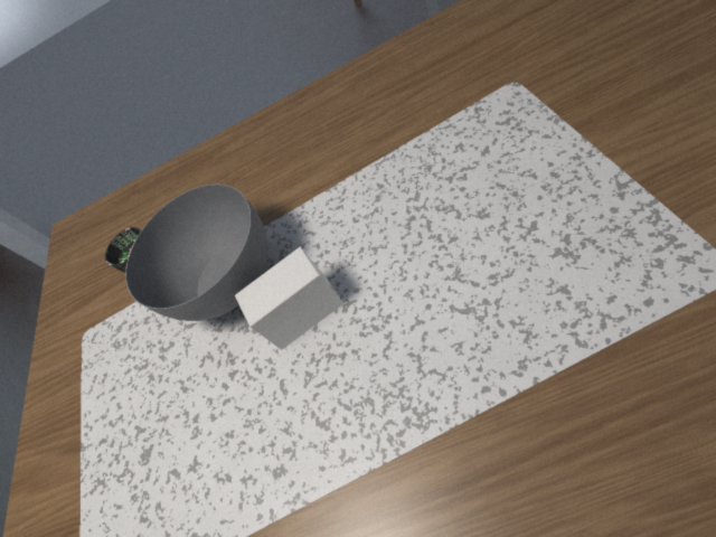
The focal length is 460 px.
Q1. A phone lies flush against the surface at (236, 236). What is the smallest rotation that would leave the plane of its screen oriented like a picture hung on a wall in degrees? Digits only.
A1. 46

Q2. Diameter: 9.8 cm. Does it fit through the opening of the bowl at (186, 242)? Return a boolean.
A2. true

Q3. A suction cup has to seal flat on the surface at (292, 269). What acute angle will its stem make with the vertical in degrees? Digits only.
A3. 0

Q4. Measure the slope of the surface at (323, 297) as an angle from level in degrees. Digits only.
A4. 90

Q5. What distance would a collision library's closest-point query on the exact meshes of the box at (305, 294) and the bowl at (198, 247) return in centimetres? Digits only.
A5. 0.7

